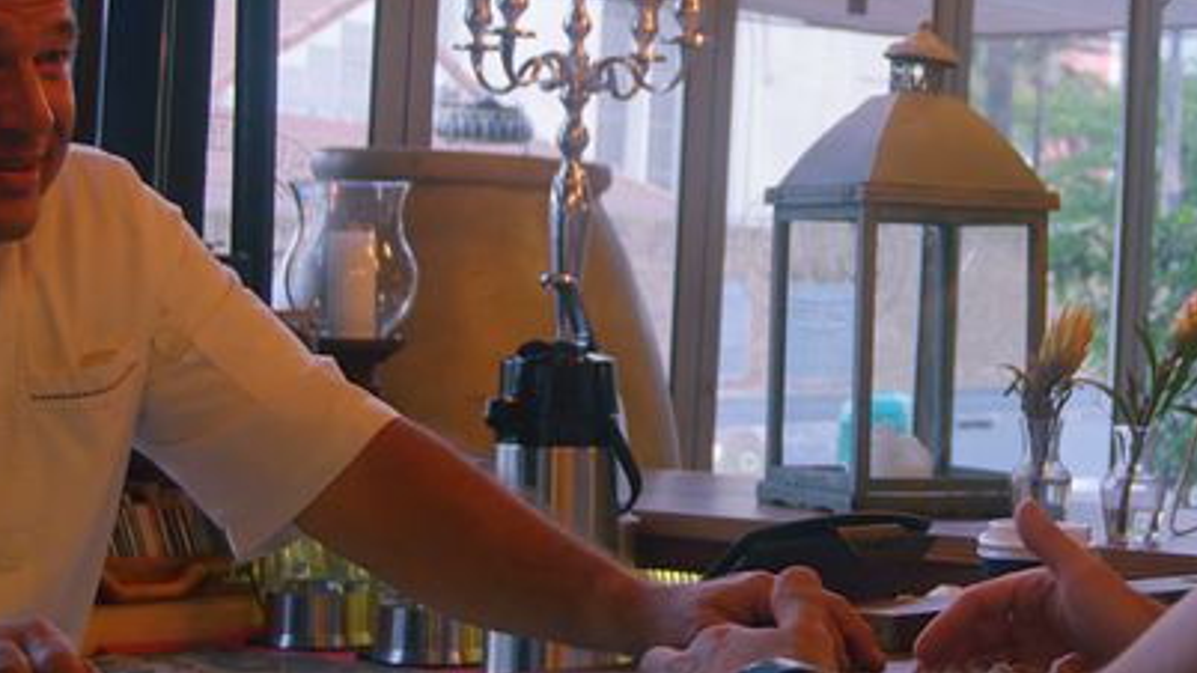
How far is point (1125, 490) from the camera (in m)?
3.500
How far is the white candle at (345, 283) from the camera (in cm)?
332.4
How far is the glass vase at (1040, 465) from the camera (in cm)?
345.3
